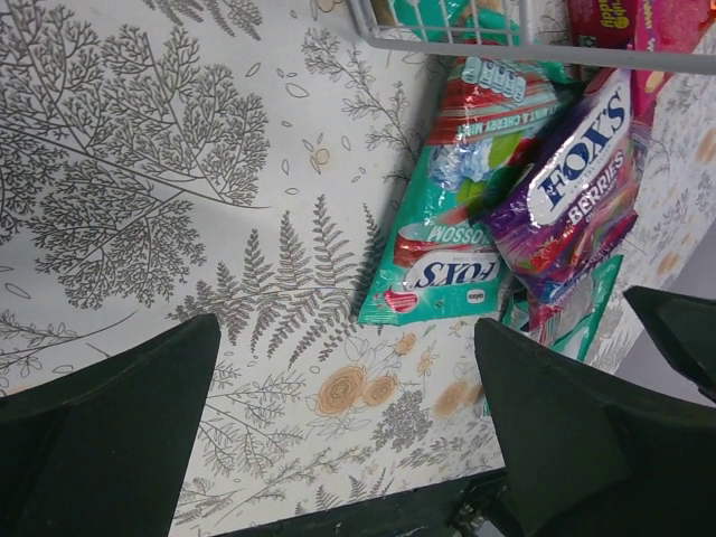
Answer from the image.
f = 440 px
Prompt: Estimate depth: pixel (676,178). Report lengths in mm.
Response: 499mm.

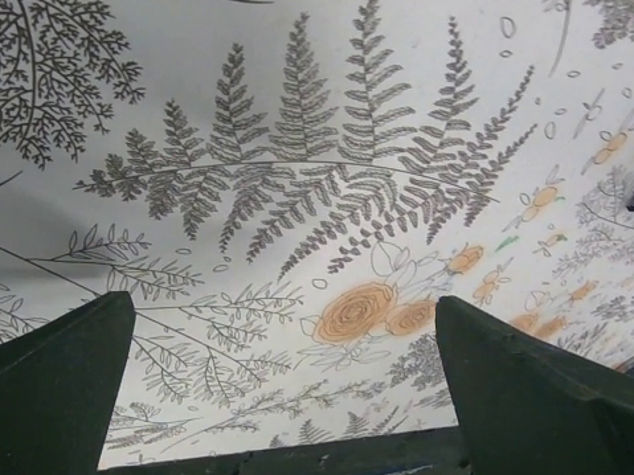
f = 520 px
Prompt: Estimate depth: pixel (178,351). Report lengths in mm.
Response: 196mm.

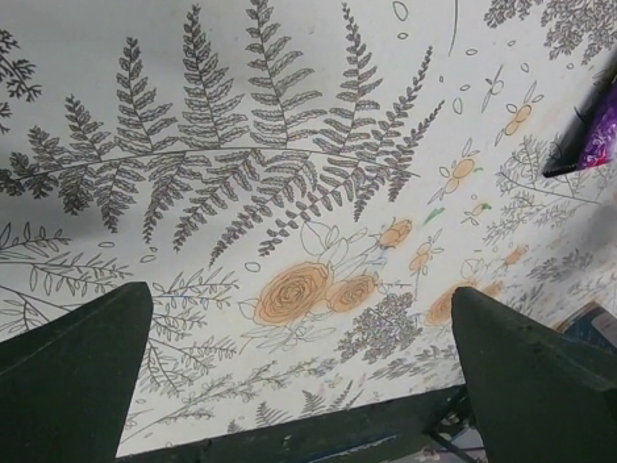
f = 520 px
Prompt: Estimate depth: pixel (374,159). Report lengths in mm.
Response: 204mm.

